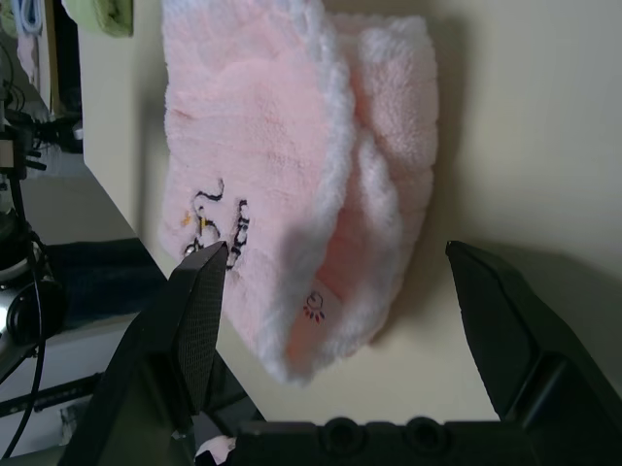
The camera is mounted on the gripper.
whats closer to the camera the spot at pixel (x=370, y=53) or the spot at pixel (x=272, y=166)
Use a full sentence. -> In the depth comparison of the spot at pixel (x=370, y=53) and the spot at pixel (x=272, y=166), the closer one is the spot at pixel (x=370, y=53).
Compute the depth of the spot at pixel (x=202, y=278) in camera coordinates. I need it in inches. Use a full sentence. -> Relative to the camera, the spot at pixel (x=202, y=278) sits at a depth of 4.0 inches.
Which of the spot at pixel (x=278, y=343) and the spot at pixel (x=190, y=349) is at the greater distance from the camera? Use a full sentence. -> Between the spot at pixel (x=190, y=349) and the spot at pixel (x=278, y=343), the one that lies farther from the camera is the spot at pixel (x=278, y=343).
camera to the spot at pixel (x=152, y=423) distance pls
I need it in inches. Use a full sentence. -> Along the camera's viewing axis, the spot at pixel (x=152, y=423) is 3.1 inches out.
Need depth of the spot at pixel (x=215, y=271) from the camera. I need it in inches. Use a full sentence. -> The camera's distance to the spot at pixel (x=215, y=271) comes out to 4.6 inches.
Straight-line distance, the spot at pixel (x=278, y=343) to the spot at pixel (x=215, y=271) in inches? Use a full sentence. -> From the spot at pixel (x=278, y=343) to the spot at pixel (x=215, y=271) it is 1.4 inches.
